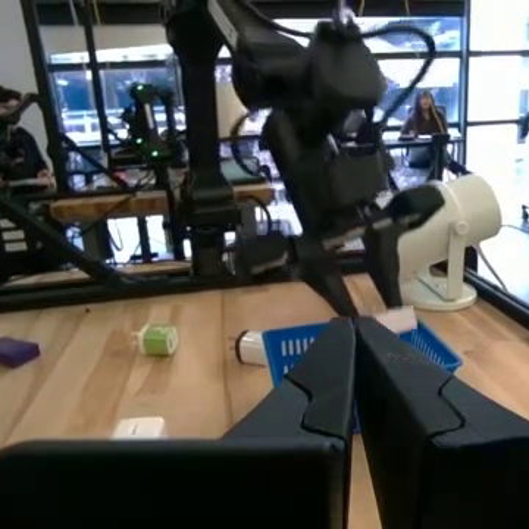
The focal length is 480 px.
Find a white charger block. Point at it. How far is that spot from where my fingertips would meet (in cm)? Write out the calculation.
Where the fingertips would meet: pixel (362, 341), depth ~ 10.9 cm
White charger block: pixel (143, 426), depth ~ 37.7 cm
Ahead = object depth - fingertip depth = 37.7 - 10.9 = 26.8 cm
Right of the fingertips ~ -14.7 cm
Down from the fingertips ~ 11.3 cm
Total distance = sqrt(ahead**2 + right**2 + down**2) = sqrt(26.8**2 + (-14.7)**2 + 11.3**2) = 32.6 cm
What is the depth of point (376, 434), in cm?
8.2
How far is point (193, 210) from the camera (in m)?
0.679
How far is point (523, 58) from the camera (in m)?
4.349
